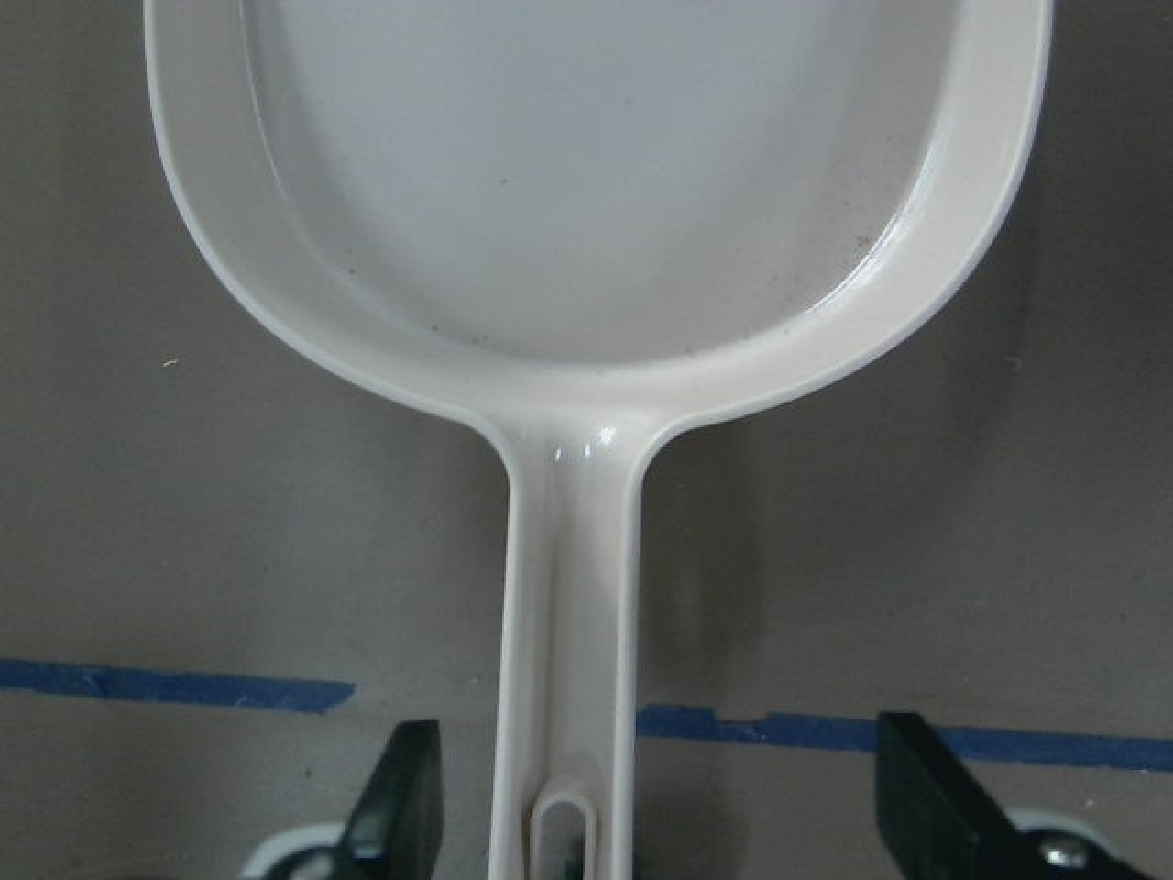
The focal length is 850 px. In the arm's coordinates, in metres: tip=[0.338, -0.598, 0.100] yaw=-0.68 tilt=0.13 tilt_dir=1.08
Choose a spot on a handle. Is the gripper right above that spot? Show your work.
Handle: pixel (563, 778)
Going straight down, the gripper lands at: (638, 632)
Offset right in the image ≈ -0.019 m
Offset up in the image ≈ -0.014 m
Image right, in the arm's axes = (cos(yaw), sin(yaw)) = (cos(-0.68), sin(-0.68)) = (0.778, -0.629)
Image up, in the arm's axes = (-sin(yaw), cos(yaw)) = (0.629, 0.778)
Move = offset right × image right + offset up × image up = -0.019 × (0.778, -0.629) + (-0.014) × (0.629, 0.778) = (-0.024, 0.001) m
Goal = tip + move = (0.338, -0.598) + (-0.024, 0.001) = (0.314, -0.597) m
Distance to move = √((-0.024)² + 0.001²) = 0.024 m
Lined up (within 0.02 m)? 0.024 ≥ 0.02, so no
